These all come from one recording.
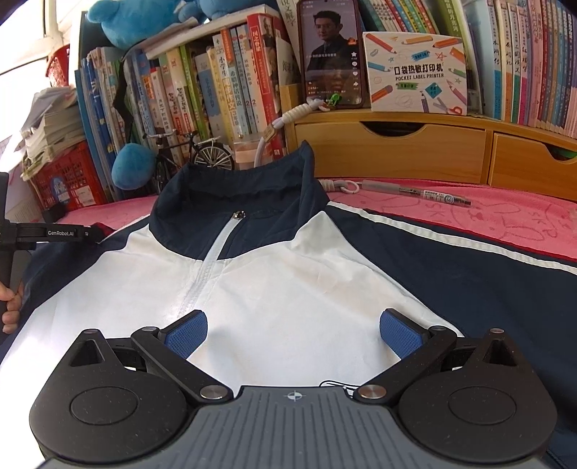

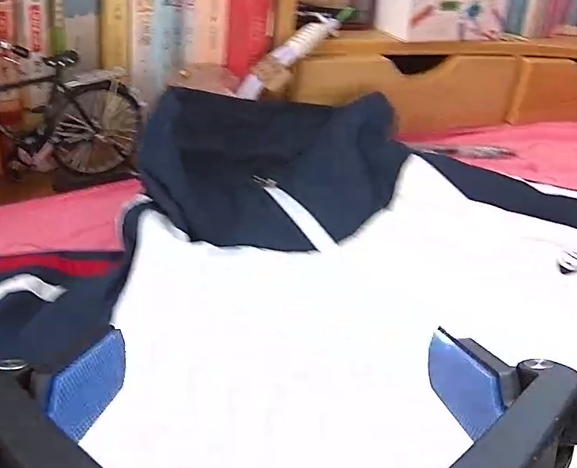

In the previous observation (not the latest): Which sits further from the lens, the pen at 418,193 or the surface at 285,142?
The surface at 285,142, by depth.
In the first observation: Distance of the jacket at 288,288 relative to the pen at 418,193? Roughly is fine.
~19 centimetres
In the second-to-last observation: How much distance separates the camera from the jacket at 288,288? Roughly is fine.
About 17 centimetres.
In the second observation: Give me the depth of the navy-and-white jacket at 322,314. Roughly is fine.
Looks like 28 centimetres.
